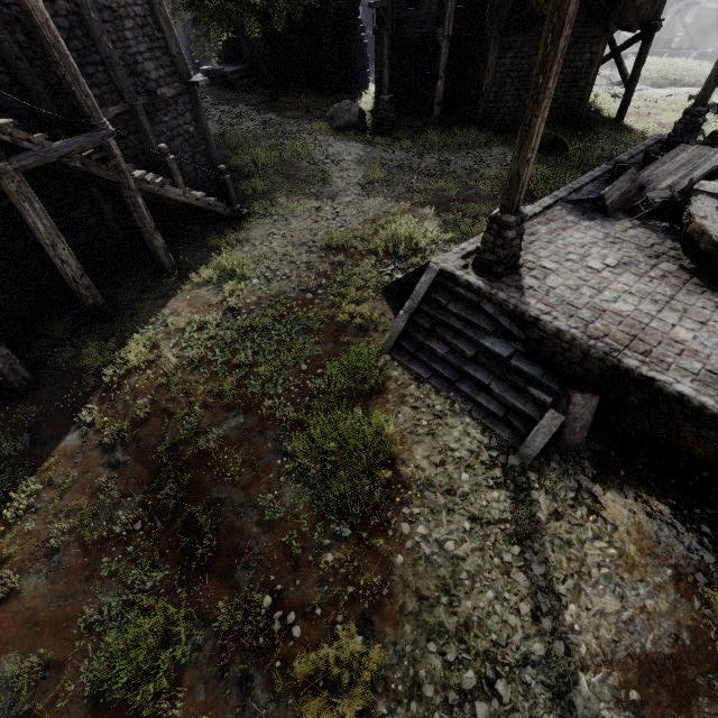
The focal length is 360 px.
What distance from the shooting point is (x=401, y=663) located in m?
4.64

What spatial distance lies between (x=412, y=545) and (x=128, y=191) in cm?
1063

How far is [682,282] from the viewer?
727cm

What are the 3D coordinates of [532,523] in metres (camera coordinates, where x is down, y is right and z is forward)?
(2.62, 2.76, 5.72)

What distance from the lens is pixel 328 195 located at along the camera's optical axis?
14430 mm

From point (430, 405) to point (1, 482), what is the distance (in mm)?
8417

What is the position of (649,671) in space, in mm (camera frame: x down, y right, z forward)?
(3899, 3619, 4480)

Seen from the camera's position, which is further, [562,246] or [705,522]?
[562,246]

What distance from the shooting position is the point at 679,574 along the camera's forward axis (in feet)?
16.9

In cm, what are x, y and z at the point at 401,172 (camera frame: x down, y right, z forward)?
(-821, 185, 1577)

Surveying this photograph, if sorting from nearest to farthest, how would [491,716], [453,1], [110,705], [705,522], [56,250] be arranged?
[491,716]
[110,705]
[705,522]
[56,250]
[453,1]

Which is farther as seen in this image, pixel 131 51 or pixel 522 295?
pixel 131 51

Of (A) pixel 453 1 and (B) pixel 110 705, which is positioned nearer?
(B) pixel 110 705

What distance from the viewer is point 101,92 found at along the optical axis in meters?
10.1

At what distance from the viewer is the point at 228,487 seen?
6.42 m

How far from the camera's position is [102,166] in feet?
28.4

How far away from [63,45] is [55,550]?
32.3ft

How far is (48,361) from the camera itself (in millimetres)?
8633

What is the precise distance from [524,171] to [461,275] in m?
2.13

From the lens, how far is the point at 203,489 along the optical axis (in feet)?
21.3

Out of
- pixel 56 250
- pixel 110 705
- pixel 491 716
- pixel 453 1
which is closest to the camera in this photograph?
pixel 491 716

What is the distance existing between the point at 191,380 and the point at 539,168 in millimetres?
15691

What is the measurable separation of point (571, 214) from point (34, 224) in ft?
41.6
